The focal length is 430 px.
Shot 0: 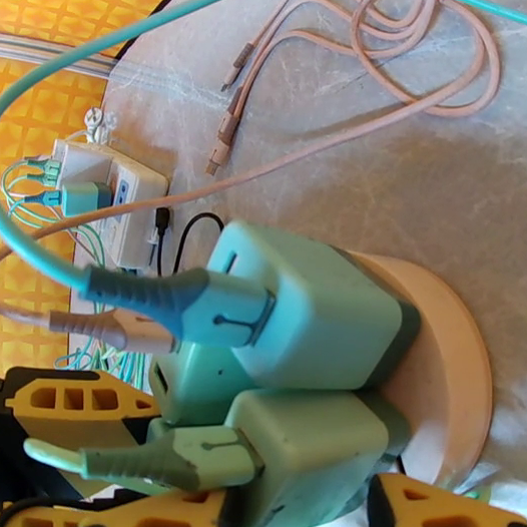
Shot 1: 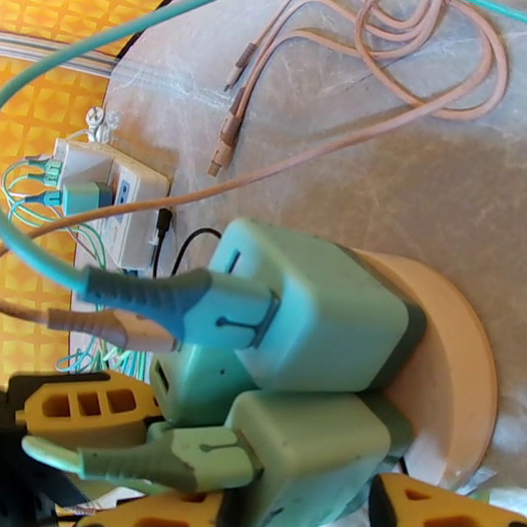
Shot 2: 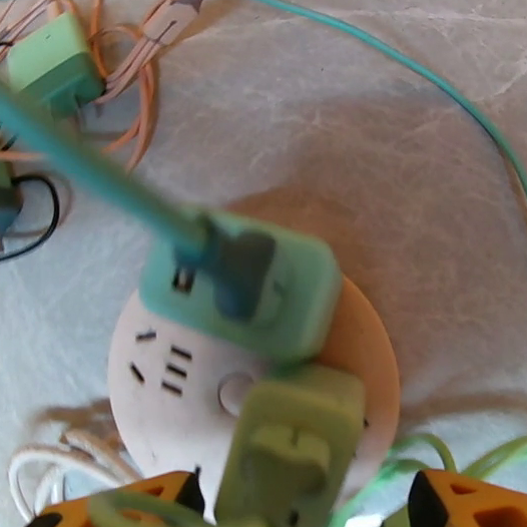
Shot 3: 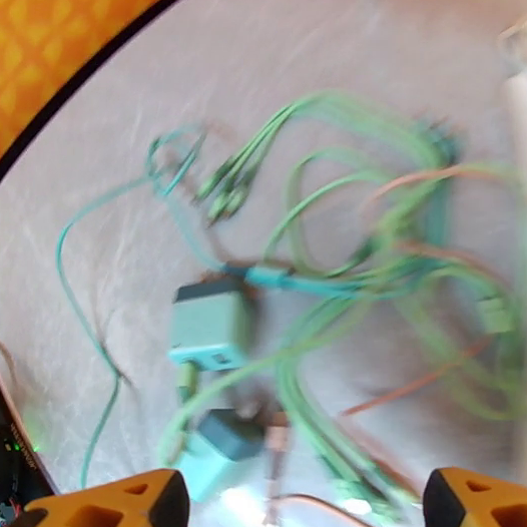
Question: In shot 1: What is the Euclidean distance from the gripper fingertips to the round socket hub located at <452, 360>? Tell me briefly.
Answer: Distance is 2 inches.

